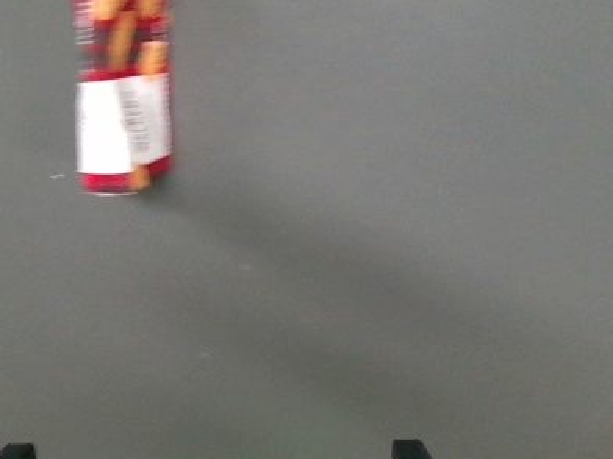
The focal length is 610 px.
From the viewpoint of this shot, is the spot at <394, 328> under 1000 mm away?
A: No B: Yes
B
From the viewpoint of this shot, is the spot at <462, 47> under 290 mm away?
A: No B: Yes
A
From the viewpoint of this shot, is the spot at <188, 420> under 1000 mm away?
A: Yes B: No
A
From the viewpoint of this shot, is the spot at <55, 261> under 300 mm away?
A: No B: Yes
A
From the viewpoint of this shot, is the red cookie box at <119, 49> under 270 mm away?
A: Yes B: No
B
From the viewpoint of this shot, is the spot at <415, 206> under 900 mm away?
A: No B: Yes
B
Pick the farther one: the spot at <85, 156> or the spot at <351, 288>.
A: the spot at <351, 288> B: the spot at <85, 156>
A
